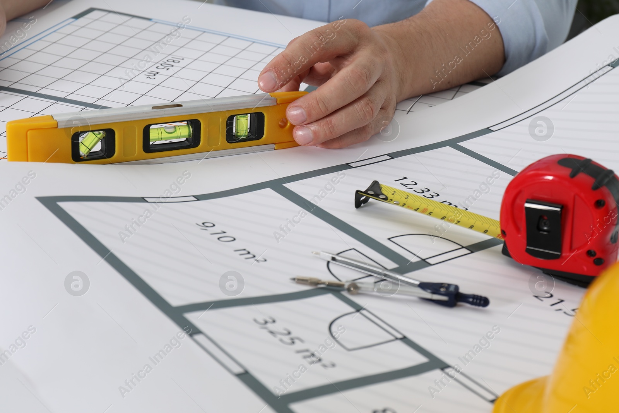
The Euclidean distance from the yellow spirit level at 157,131 to the tape measure at 429,208 measures 7.5 inches.
Looking at the yellow spirit level at 157,131 and the spot at 53,208, the camera sits closer to the spot at 53,208.
Of the two, the spot at 85,90 and the tape measure at 429,208, the one nearest the camera is the tape measure at 429,208.
The actual distance between the spot at 68,314 and the spot at 53,208 is close to 3.1 inches.
Measured from the camera, the closer of the spot at 68,314 and the spot at 426,75 is the spot at 68,314.
The actual distance between the spot at 85,90 and the spot at 426,75 is close to 11.1 inches.
